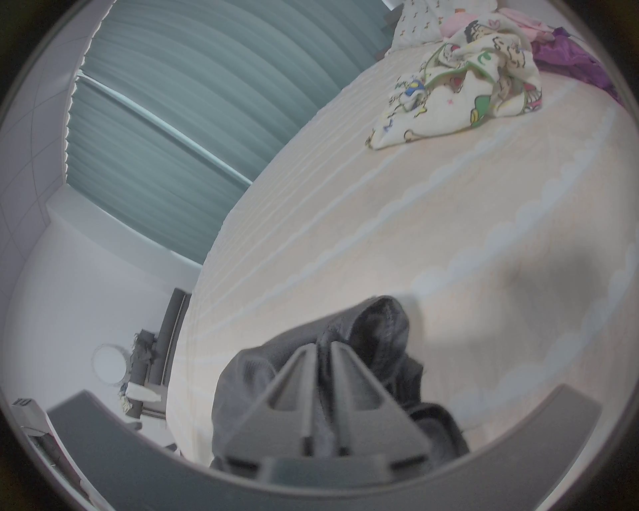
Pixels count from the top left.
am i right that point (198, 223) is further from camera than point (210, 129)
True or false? true
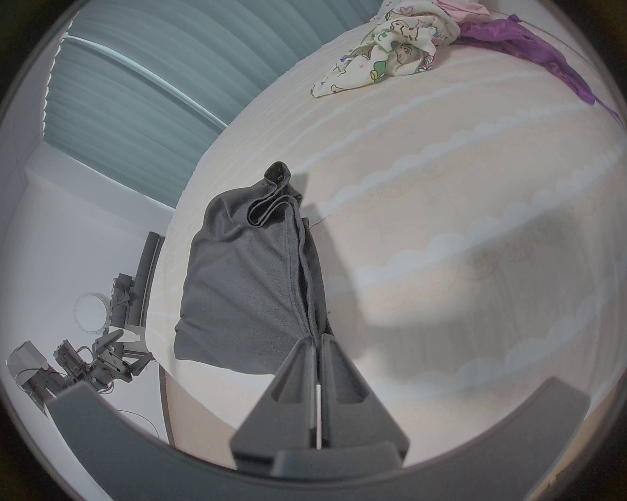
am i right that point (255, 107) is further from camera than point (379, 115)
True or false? true
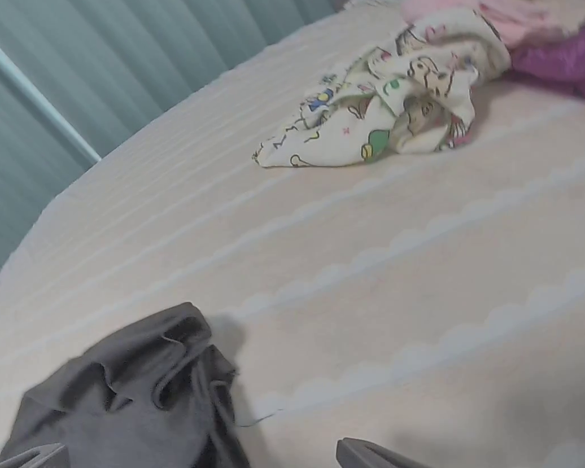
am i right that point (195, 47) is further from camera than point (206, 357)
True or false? true
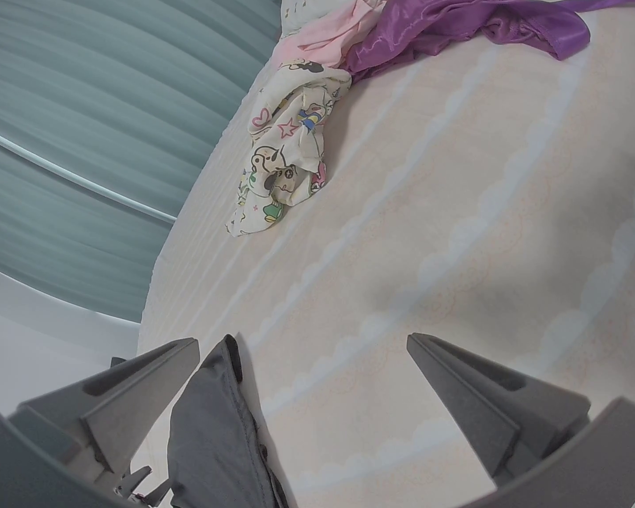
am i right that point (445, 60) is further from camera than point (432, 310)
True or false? true
